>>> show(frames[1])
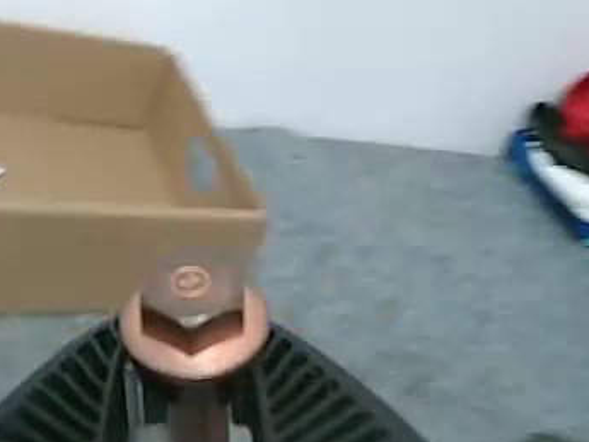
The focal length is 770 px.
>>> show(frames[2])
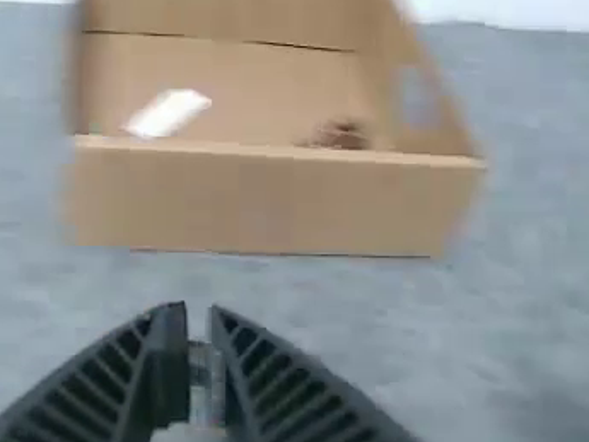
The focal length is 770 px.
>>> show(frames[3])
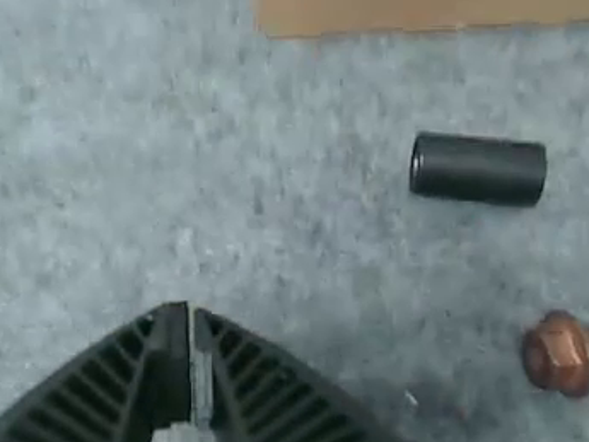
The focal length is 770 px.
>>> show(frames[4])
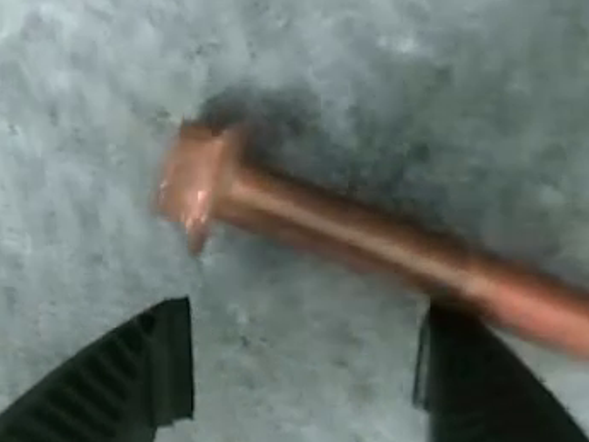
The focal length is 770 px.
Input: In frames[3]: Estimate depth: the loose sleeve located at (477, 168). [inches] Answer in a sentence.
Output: That's 8.5 inches.
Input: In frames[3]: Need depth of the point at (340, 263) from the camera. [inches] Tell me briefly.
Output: 8.4 inches or so.
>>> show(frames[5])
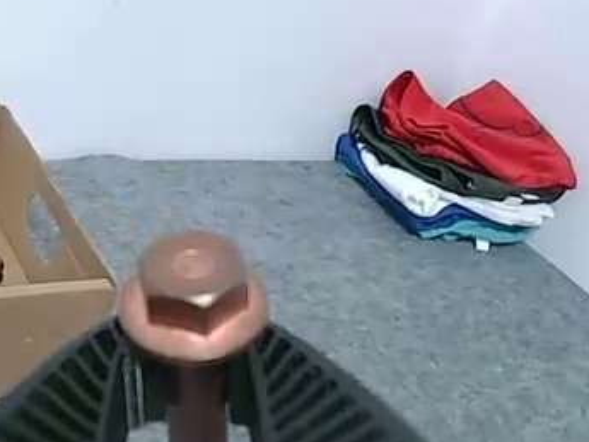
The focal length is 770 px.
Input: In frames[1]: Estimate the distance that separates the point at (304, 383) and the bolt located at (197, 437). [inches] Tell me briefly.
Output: Looks like 1.1 inches.
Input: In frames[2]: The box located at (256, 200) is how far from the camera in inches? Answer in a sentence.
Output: It's 13.9 inches away.
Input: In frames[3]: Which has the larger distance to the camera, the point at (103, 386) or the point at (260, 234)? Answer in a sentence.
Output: The point at (260, 234) is deeper.
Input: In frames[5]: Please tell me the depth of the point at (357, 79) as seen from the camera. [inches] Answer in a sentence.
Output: That's 30.3 inches.
